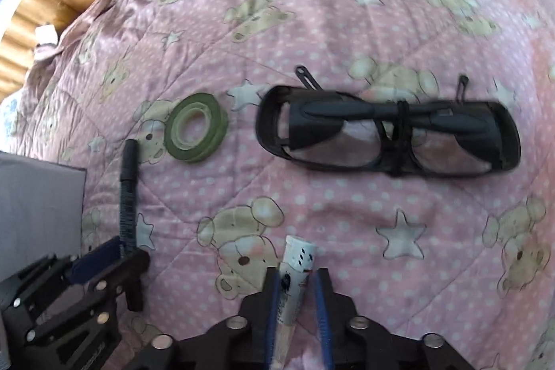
Working leftmost-first in the camera view, which should be grasped before the other, the tape seen at (x=194, y=151) or the white cap seen at (x=298, y=252)?
A. the white cap
B. the tape
B.
Sweeping upward from the bottom border of the picture, would the white cap seen at (x=298, y=252) be reached after the tape seen at (x=194, y=151)?
A. yes
B. no
B.
From the camera's view, can you rule out the white cap seen at (x=298, y=252) being to the left of the tape seen at (x=194, y=151)?
A. yes
B. no
A.
